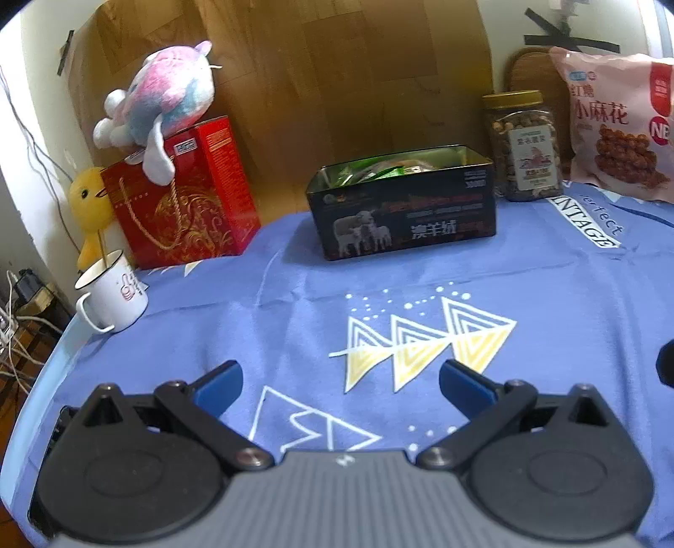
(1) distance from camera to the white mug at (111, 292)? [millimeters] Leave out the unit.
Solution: 313
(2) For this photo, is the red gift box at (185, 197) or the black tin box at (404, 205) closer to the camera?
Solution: black tin box
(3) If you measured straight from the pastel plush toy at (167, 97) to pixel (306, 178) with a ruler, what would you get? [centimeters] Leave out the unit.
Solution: 26.0
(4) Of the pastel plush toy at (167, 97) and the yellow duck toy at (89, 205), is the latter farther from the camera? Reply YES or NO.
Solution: YES
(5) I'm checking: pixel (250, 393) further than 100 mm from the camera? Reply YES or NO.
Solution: YES
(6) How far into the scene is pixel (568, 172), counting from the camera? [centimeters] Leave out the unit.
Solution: 40.0
